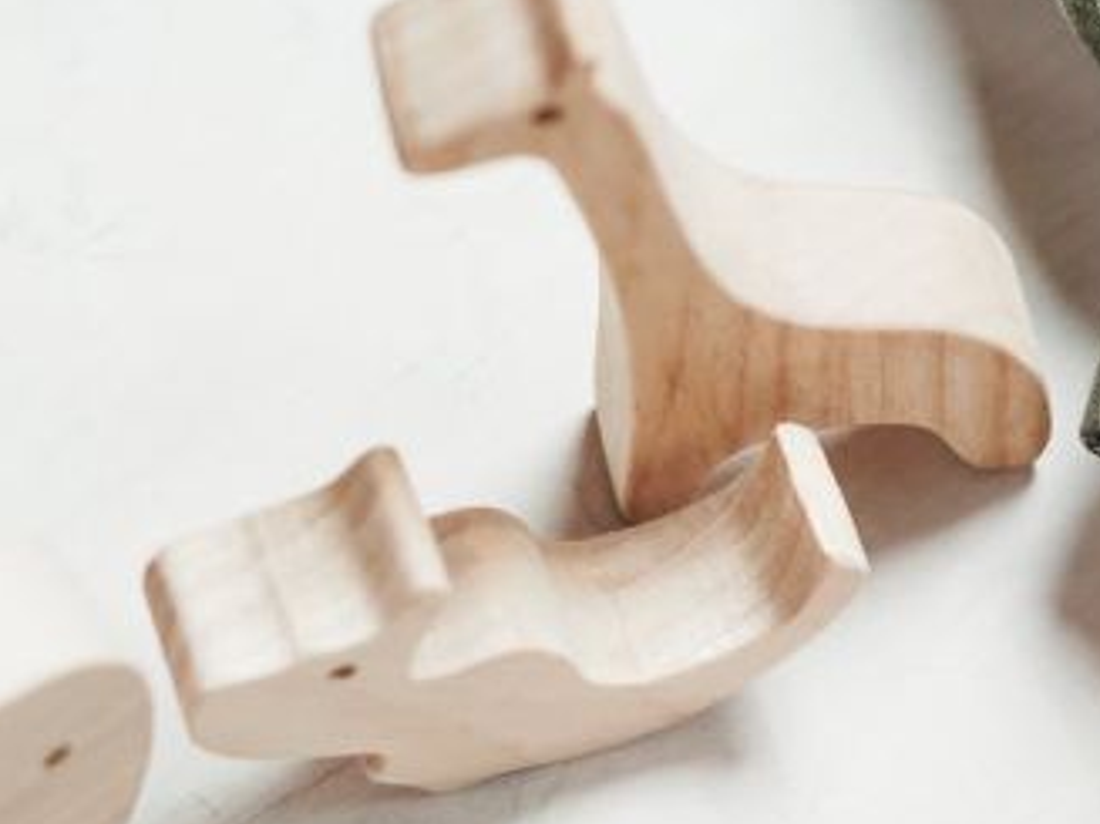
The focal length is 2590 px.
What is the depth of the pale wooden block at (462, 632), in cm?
40.7
